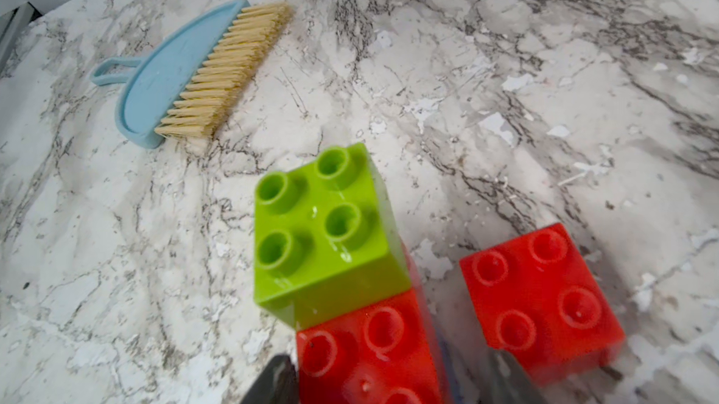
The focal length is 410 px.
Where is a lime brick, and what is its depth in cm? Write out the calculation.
Pixel: (329, 252)
Endpoints: (292, 171), (346, 312)
Size in pixels = √((346 − 292)² + (312 − 171)²) = 151 px
Actual size ≈ 3.4 cm
Distance from the camera = focal length × actual size ÷ size in pixels = 410 × 3.4 ÷ 151 = 9.2 cm
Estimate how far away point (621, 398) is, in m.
0.10
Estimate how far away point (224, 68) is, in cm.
24.7
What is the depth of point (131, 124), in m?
0.25
